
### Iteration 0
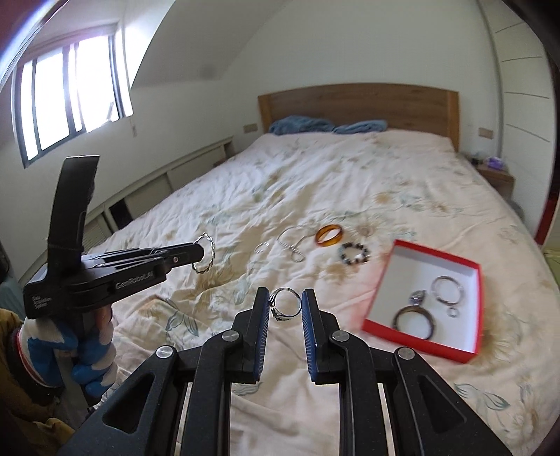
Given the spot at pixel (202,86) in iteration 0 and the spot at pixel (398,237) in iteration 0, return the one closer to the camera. spot at pixel (398,237) in iteration 0

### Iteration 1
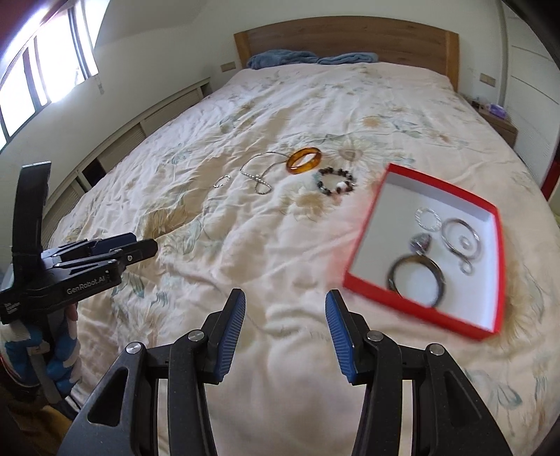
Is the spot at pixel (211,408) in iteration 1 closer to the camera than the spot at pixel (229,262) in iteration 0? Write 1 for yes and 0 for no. 1
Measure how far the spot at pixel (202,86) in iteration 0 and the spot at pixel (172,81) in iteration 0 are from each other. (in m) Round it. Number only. 0.39
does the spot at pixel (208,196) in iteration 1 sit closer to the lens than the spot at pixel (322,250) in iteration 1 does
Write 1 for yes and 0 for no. 0
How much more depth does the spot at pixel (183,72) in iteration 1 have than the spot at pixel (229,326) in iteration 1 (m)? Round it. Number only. 1.29
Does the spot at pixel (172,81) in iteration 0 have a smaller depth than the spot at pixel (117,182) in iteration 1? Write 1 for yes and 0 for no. 0
